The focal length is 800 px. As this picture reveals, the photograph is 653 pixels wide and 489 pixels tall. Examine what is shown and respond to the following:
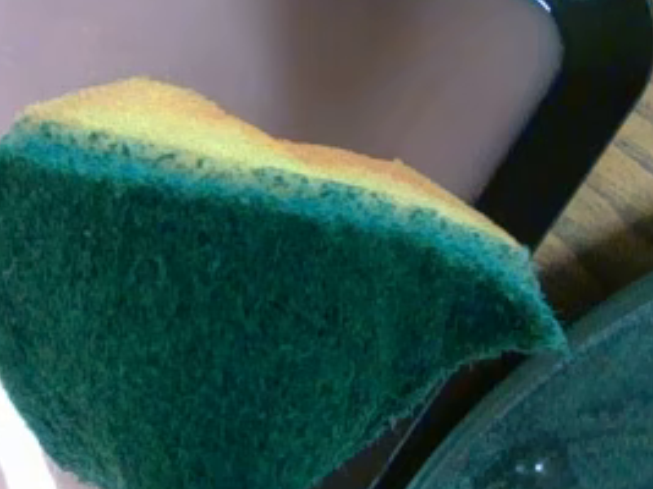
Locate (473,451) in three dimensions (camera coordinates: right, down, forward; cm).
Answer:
(4.7, 6.8, 26.8)

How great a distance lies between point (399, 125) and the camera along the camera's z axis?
24.4 cm

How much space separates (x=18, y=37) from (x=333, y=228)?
0.601 feet

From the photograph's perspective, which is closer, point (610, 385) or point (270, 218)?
point (270, 218)

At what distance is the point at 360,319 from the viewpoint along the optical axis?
0.243 ft

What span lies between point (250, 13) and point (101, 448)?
175 millimetres

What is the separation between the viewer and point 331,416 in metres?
0.076

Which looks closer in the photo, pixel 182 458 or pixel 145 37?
pixel 182 458

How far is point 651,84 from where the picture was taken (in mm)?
257

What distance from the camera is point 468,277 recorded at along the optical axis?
0.076 meters

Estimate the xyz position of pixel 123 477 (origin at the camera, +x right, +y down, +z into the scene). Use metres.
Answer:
(-0.020, 0.023, 0.077)

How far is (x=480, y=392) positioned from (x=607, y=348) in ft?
0.139

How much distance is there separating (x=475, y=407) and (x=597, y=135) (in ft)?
0.307

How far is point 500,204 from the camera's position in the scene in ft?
0.808

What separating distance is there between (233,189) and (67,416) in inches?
1.24

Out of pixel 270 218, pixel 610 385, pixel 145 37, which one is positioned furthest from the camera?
pixel 610 385

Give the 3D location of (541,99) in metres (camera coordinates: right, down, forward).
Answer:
(0.062, -0.043, 0.248)

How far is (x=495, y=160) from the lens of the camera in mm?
250

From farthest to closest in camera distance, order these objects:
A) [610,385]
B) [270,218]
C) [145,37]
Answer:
1. [610,385]
2. [145,37]
3. [270,218]

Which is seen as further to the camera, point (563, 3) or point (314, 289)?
point (563, 3)

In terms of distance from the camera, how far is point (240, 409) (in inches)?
2.88

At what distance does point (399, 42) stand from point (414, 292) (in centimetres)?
17.6

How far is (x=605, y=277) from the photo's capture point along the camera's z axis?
0.876 ft
